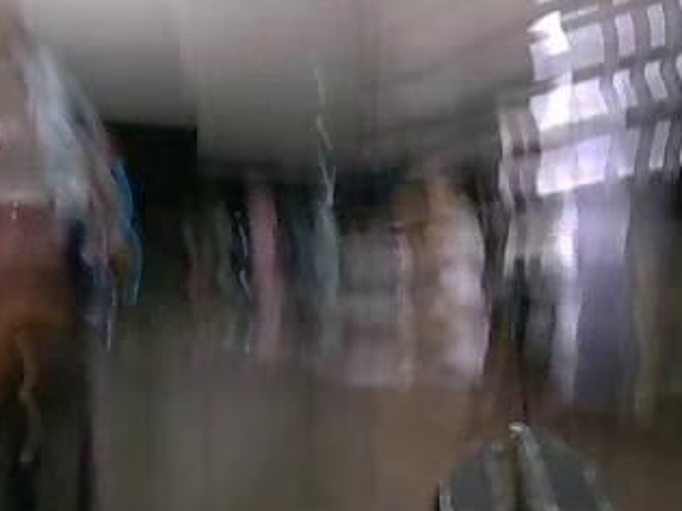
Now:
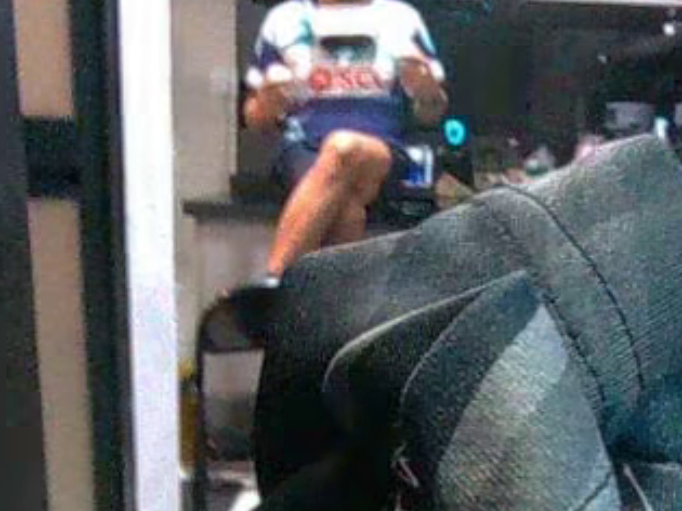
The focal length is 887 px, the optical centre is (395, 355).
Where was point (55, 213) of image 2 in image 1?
out of view
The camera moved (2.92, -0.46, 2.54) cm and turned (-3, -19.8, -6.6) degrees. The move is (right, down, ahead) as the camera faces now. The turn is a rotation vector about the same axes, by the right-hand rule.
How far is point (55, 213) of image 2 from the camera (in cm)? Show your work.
Same point in image 1: out of view, so can't triangulate
Depth ≈ 92.4 cm
